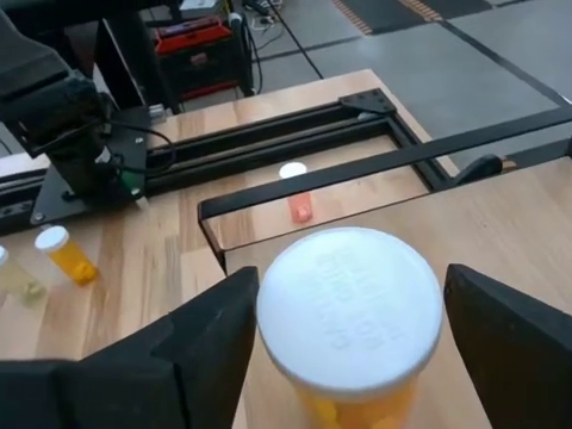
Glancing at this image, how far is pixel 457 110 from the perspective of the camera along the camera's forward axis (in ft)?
6.484

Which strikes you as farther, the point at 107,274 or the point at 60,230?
the point at 107,274

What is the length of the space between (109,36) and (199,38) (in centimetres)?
128.0

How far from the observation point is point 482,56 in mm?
2354

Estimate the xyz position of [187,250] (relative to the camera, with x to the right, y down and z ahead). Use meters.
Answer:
(-0.100, 0.038, 0.406)

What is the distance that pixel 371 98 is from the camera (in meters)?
0.511

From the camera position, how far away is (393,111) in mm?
483

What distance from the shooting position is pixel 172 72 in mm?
2254

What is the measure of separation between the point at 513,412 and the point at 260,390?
9.5 cm

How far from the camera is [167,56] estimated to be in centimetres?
219.8

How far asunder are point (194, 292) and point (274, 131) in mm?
246

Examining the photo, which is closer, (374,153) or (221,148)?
(374,153)

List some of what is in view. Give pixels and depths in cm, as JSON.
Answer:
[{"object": "orange bottle", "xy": [350, 321], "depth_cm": 8.8}, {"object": "shelf", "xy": [552, 227], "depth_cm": 17.2}]

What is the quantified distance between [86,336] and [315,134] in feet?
1.080

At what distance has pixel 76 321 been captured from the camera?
1.209ft

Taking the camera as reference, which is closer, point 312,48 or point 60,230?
point 60,230

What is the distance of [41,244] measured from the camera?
358 mm

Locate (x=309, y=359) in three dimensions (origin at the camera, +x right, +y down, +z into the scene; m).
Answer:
(0.005, 0.031, 0.083)
